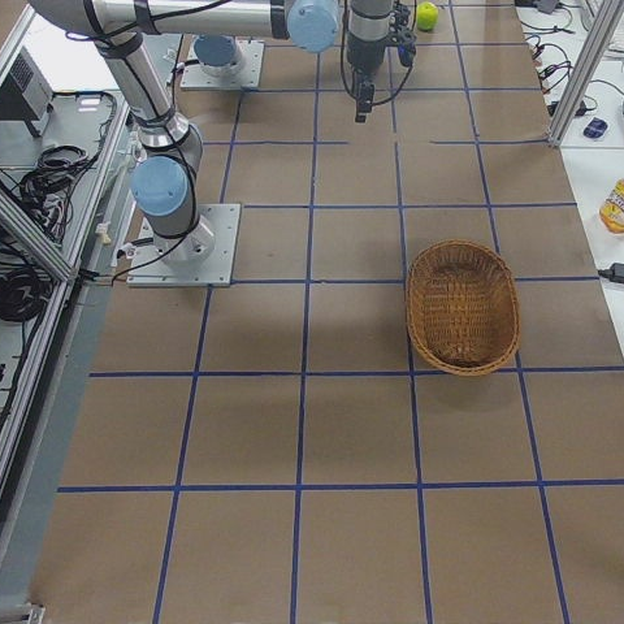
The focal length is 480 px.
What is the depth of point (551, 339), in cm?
109.6
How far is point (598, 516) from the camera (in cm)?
91.2
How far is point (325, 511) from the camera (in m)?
0.924
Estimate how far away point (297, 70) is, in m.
1.591
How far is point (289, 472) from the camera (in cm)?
96.0
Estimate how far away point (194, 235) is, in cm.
114.4
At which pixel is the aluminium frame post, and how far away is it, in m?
(605, 30), 1.106 m
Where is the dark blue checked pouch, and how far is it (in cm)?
(597, 126), 152.2 cm
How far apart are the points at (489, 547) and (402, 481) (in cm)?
19.6
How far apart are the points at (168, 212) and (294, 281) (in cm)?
32.7
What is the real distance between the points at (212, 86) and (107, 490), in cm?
122.6
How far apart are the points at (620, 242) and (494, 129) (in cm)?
49.2
